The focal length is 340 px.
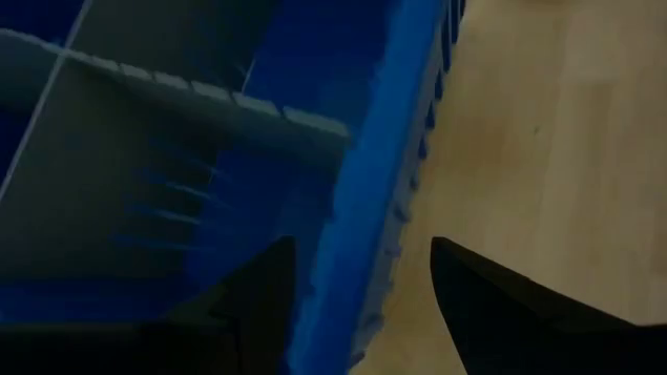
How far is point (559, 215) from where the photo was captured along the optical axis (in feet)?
0.995

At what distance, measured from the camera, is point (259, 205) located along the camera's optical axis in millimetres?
359

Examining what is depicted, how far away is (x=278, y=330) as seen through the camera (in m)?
0.084

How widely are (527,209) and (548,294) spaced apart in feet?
0.925

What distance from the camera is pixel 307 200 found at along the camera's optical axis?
0.346 meters

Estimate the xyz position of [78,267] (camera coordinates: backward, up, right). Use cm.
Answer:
(-26.7, -6.3, -20.2)

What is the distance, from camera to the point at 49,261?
24.8 cm

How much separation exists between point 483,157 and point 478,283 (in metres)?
0.289

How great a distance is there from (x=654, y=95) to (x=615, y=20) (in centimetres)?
8.8

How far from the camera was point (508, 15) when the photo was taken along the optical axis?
0.371 m

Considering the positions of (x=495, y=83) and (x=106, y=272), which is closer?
(x=106, y=272)

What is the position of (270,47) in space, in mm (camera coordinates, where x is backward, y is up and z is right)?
(-398, 163, -74)

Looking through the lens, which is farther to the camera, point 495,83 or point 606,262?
point 495,83

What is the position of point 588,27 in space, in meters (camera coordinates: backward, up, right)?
(-0.341, 0.163, 0.260)

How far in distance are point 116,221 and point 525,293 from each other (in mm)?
314

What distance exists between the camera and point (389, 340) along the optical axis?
1.039 ft

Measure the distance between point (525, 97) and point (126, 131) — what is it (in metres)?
0.373

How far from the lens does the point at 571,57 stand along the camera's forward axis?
338 mm

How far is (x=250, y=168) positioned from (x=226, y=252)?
9.3 centimetres

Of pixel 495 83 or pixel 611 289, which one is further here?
pixel 495 83

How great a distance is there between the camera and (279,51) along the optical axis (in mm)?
394
